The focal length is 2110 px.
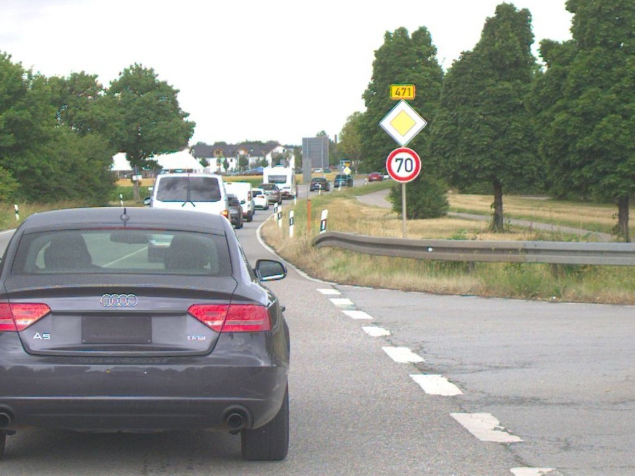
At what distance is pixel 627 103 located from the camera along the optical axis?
73342mm

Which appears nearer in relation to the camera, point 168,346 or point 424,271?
point 168,346

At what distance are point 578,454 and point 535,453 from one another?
250mm

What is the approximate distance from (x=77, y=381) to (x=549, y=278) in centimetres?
1935

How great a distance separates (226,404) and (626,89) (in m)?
64.8

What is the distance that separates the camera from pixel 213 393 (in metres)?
10.4

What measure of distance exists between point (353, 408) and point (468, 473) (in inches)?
137

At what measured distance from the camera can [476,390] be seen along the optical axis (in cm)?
1619

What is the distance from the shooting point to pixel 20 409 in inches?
409

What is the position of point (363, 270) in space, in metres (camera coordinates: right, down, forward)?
(0.77, 0.54, 35.23)

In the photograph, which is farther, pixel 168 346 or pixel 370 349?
pixel 370 349

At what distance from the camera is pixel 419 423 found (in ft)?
45.7

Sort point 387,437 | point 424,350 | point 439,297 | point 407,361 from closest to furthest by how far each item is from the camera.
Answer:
point 387,437 → point 407,361 → point 424,350 → point 439,297

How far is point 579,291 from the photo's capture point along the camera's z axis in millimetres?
28603

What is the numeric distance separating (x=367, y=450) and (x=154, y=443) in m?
2.00

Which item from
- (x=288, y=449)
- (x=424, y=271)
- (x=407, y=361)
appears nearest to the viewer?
(x=288, y=449)

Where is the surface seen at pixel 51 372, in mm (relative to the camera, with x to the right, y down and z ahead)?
(-1312, 662, 10391)

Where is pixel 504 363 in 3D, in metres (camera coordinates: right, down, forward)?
(1.64, 1.10, 18.64)

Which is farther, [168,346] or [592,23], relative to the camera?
[592,23]

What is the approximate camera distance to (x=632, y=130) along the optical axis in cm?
7288

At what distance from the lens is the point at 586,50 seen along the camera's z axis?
7515 centimetres

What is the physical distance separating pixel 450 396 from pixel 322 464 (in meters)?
4.19

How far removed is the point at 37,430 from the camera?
10.4m
